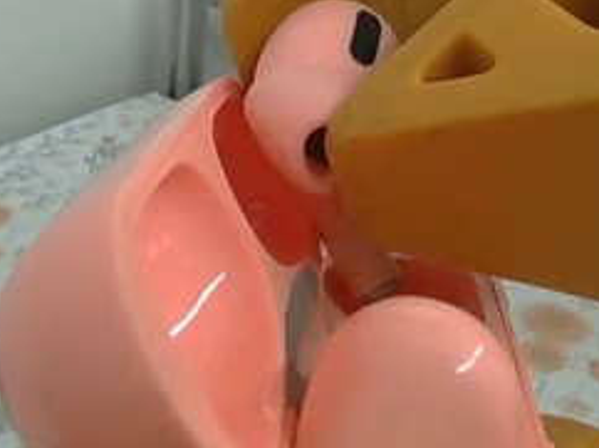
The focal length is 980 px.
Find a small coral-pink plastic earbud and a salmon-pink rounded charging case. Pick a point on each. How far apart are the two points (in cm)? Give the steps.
Small coral-pink plastic earbud: at (409, 424), depth ≈ 6.1 cm
Salmon-pink rounded charging case: at (139, 323), depth ≈ 5.6 cm
Difference in the image plane ≈ 1.7 cm
Depth difference = 6.1 - 5.6 = 0.5 cm
Straight-line distance = √(difference in the image plane² + depth difference²) = √(1.7² + 0.5²) = 1.8 cm
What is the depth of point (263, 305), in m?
0.075
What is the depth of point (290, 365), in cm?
7.4
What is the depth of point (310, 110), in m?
0.087
